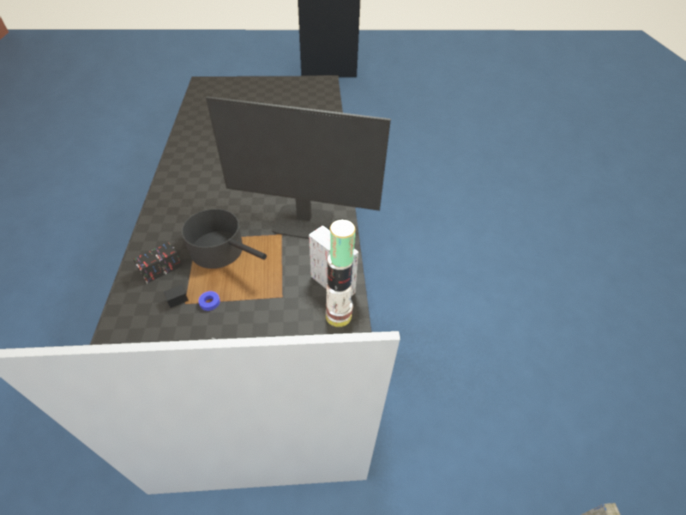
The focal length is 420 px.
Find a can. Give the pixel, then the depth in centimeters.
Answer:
(339, 276), 119.0 centimeters

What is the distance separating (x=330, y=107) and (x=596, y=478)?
218.5 centimetres

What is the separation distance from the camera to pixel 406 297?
2.443 m

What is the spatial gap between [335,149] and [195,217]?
0.582 meters

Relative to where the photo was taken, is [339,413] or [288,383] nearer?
[288,383]

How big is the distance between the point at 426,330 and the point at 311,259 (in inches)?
43.17

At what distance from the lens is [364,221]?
286.3 centimetres

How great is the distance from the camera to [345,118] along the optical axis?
1.324 meters

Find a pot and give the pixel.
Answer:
(215, 233)

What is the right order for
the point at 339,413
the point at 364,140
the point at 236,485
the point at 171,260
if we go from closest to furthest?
the point at 339,413 → the point at 364,140 → the point at 171,260 → the point at 236,485

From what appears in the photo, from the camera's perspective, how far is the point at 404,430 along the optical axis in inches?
76.07

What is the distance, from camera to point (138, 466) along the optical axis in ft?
4.821

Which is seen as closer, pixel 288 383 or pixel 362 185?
pixel 288 383

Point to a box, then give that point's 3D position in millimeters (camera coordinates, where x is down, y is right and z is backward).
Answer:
[158,262], at (16, -636, -1450)

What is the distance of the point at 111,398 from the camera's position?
107.2 centimetres

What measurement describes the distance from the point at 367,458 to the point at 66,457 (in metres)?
1.314

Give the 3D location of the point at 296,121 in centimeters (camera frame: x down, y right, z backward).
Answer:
(-44.0, -15.1, -136.4)

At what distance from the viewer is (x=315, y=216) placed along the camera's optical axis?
1.714 metres

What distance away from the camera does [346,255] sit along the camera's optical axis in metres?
1.127

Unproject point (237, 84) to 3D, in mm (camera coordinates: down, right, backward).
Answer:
(-1018, -619, -2481)
